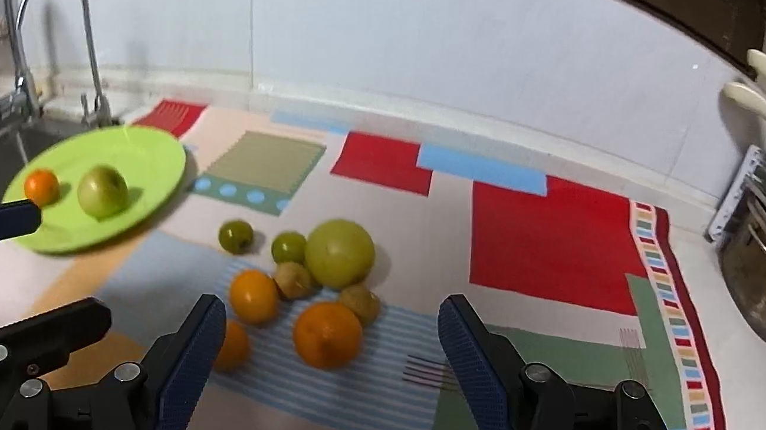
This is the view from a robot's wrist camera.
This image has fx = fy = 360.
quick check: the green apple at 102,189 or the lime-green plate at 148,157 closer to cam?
the green apple
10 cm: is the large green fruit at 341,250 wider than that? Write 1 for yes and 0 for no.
0
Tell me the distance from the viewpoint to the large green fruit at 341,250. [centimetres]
about 23.6 cm
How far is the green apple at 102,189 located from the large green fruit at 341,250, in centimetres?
about 21.2 cm
